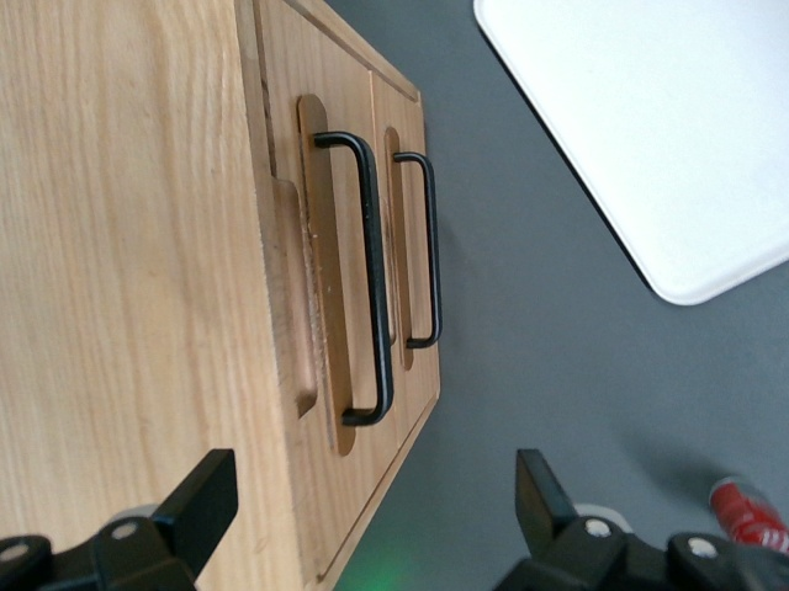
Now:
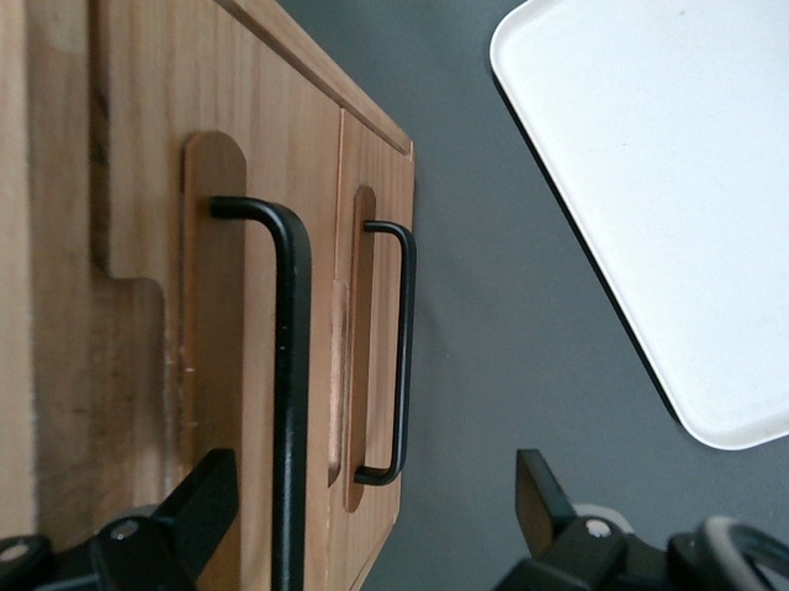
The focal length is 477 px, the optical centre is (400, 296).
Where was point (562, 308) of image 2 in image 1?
[553, 211]
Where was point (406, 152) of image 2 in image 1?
[415, 100]
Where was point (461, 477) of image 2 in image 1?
[486, 356]
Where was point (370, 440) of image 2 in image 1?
[414, 321]
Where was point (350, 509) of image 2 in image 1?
[406, 367]
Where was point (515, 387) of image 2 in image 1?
[522, 279]
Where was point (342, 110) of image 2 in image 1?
[369, 72]
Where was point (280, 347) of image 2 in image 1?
[366, 217]
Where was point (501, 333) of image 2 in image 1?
[506, 238]
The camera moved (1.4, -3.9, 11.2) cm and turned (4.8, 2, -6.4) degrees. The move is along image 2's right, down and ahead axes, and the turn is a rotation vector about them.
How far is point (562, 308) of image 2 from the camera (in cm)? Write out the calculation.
Same point in image 1: (553, 211)
Lens distortion: small
Corrected for the turn = (553, 211) rotated by (-4.8, -2, 6.4) degrees = (540, 269)
Shift in y = 269 - 308 = -39 px
Pixels from centre = 269 - 296 = -27 px
Depth = (focal length * move down - pixels from centre * move ahead) / shift = (477 * (-3.9) - (-27) * 11.2) / (-39) = (-1860.3 - (-302.4)) / (-39) = -1557.9 / (-39) = 39.9 cm
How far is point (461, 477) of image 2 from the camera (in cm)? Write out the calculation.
Same point in image 1: (486, 356)
Lens distortion: small
Corrected for the turn = (486, 356) rotated by (-4.8, -2, 6.4) degrees = (461, 405)
Shift in y = 405 - 477 = -72 px
Pixels from centre = 405 - 296 = 109 px
Depth = (focal length * move down - pixels from centre * move ahead) / shift = (477 * (-3.9) - 109 * 11.2) / (-72) = (-1860.3 - 1220.8) / (-72) = -3081.1 / (-72) = 42.8 cm
